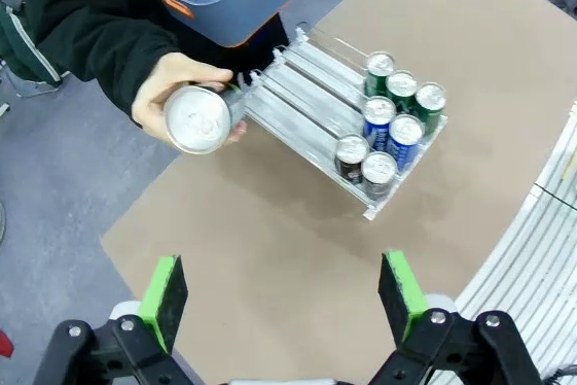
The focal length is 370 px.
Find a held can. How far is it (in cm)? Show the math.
Pixel: (197, 117)
Edge pixels: (203, 88), (203, 153)
Size in pixels = 153 − 88 = 65 px
Real size ≈ 5.2 cm
Distance = focal length × real size / size in pixels = 370 × 5.2 / 65 = 29.6 cm
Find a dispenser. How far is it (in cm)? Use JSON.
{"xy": [302, 92], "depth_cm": 77.0}
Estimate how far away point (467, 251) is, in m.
0.588
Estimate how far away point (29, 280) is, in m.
1.674
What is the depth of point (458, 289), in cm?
56.6
